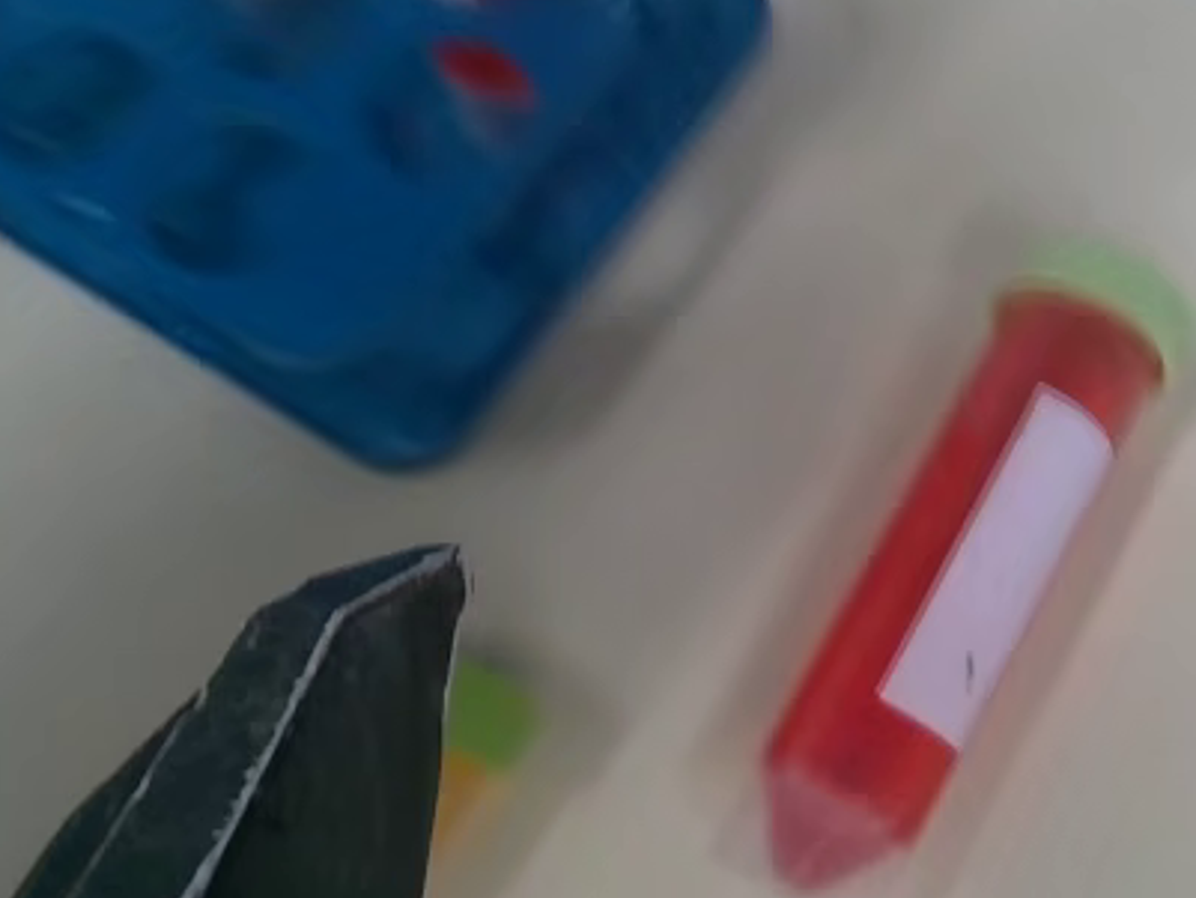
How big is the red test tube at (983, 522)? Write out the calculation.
Actual size ≈ 13.1 cm
Opposite edges: (788, 881), (1128, 257)
Size in pixels = √((1128 − 788)² + (881 − 257)²) = 711 px
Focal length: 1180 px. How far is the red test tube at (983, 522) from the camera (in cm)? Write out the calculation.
Distance = focal length × actual size ÷ size in pixels = 1180 × 13.1 ÷ 711 = 21.7 cm
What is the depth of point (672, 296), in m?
0.234
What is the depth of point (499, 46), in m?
0.205
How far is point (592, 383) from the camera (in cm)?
22.7
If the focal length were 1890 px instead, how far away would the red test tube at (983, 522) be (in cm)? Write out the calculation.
Distance = focal length × actual size ÷ size in pixels = 1890 × 13.1 ÷ 711 = 34.8 cm
